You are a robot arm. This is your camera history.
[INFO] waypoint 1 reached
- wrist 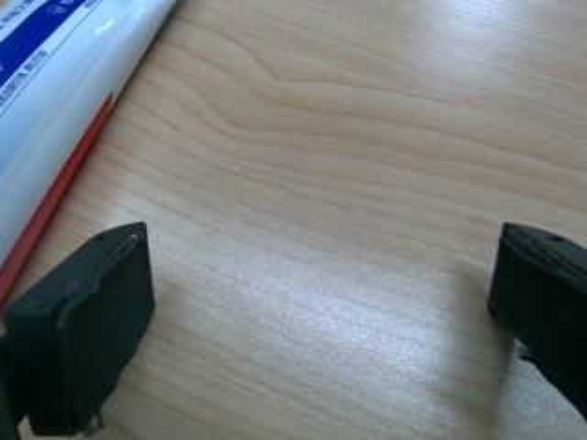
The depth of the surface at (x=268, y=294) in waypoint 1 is 10.4 cm.
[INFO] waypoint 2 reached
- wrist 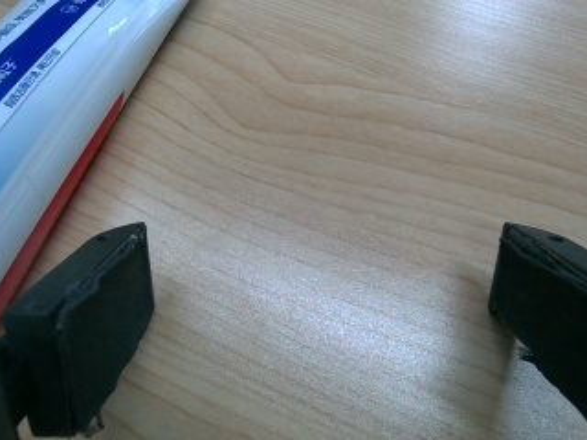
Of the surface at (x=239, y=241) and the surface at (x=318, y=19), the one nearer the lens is the surface at (x=239, y=241).
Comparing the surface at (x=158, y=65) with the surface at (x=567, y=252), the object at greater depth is the surface at (x=158, y=65).
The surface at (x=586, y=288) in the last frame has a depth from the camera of 6.4 cm.
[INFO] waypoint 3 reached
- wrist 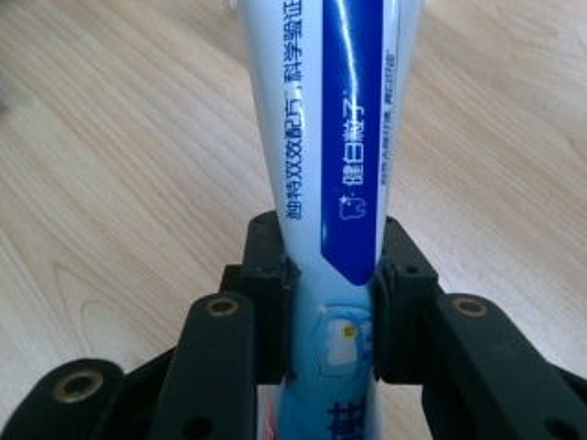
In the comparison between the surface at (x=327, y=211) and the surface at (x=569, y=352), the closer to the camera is the surface at (x=327, y=211).
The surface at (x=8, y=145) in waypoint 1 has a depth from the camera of 9.2 cm.
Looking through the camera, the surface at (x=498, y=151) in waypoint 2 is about 12.5 cm away.
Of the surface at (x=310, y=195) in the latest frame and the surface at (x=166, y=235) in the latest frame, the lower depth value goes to the surface at (x=310, y=195) in the latest frame.
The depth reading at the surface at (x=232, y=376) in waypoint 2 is 9.4 cm.
